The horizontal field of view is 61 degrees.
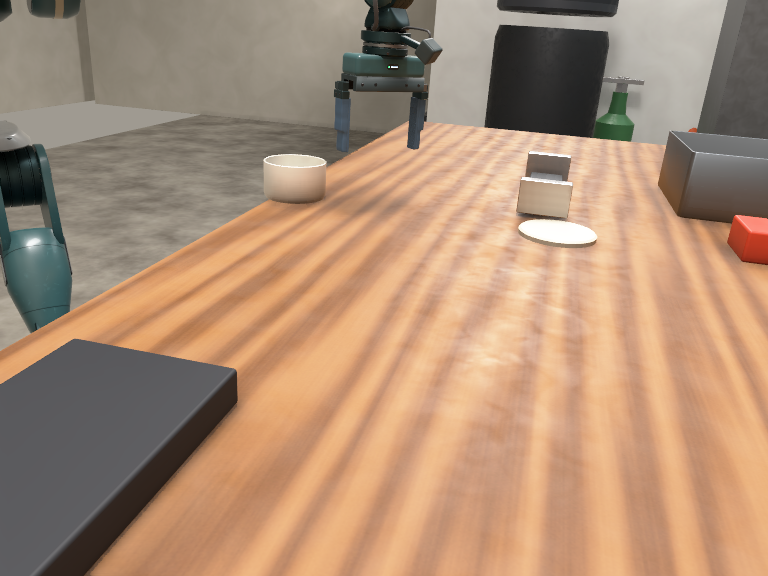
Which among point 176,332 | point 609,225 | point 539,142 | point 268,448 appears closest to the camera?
point 268,448

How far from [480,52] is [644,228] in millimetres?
4064

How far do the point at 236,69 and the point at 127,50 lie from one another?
4.476 feet

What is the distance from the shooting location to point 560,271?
0.809 m

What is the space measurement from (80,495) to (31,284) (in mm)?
973

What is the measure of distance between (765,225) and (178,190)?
3974mm

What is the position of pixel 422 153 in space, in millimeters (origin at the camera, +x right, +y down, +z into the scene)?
(88, -307, 1491)

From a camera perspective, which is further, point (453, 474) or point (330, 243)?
point (330, 243)

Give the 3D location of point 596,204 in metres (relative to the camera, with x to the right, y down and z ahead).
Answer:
(0.372, -0.146, 1.142)

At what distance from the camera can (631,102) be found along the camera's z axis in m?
4.602

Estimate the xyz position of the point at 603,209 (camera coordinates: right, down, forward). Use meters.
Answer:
(0.374, -0.134, 1.112)

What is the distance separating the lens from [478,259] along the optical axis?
2.729 feet

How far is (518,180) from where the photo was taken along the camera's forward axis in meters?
1.285

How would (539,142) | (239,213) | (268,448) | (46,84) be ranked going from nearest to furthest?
(268,448)
(539,142)
(239,213)
(46,84)

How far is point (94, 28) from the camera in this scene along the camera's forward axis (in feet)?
24.623

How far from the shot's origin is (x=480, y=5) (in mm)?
4624

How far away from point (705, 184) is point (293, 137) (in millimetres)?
5790

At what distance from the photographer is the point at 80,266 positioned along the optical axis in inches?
117.84

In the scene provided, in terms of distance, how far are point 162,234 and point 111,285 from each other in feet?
2.385

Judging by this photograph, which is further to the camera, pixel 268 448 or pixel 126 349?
pixel 126 349

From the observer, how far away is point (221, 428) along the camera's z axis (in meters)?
0.461

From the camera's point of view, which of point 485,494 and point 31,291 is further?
point 31,291

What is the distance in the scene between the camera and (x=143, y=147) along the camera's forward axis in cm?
559.7
